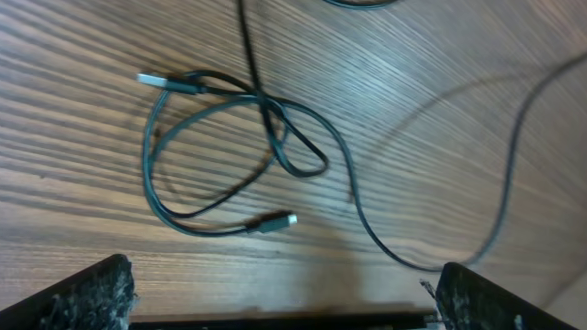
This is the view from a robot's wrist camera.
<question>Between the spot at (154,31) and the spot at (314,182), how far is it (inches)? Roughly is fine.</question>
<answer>About 6 in.</answer>
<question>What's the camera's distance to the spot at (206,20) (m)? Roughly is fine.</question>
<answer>About 0.16 m.</answer>
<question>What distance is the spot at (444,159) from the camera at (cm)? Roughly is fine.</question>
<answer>About 29 cm.</answer>
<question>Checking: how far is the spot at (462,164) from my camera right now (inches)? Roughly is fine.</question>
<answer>About 12 in.</answer>
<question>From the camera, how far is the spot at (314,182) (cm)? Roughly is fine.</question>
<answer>About 25 cm.</answer>
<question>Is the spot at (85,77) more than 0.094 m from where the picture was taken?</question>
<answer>Yes.</answer>
